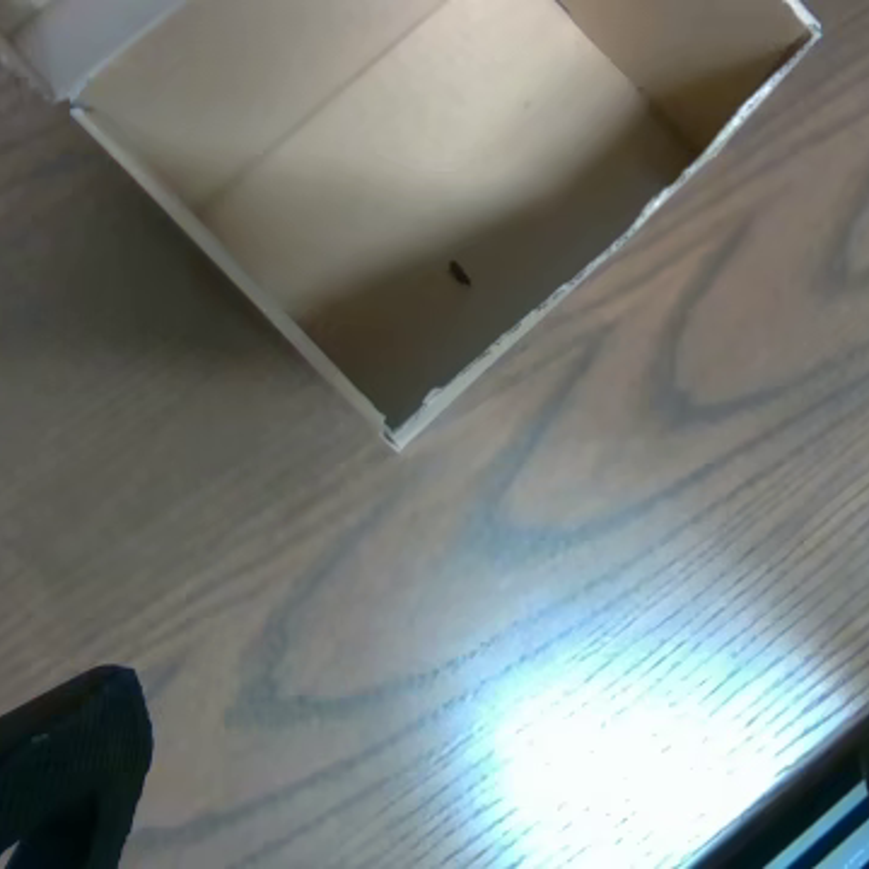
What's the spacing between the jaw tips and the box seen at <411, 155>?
28.7 centimeters.

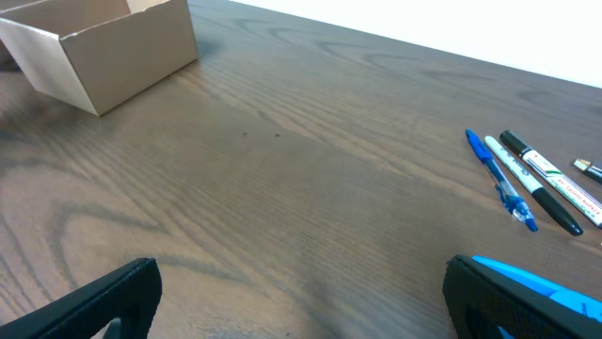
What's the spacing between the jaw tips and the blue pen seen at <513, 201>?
28.2 centimeters.

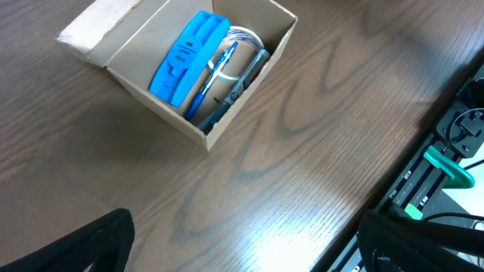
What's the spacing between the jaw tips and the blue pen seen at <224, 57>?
31.1 centimeters.

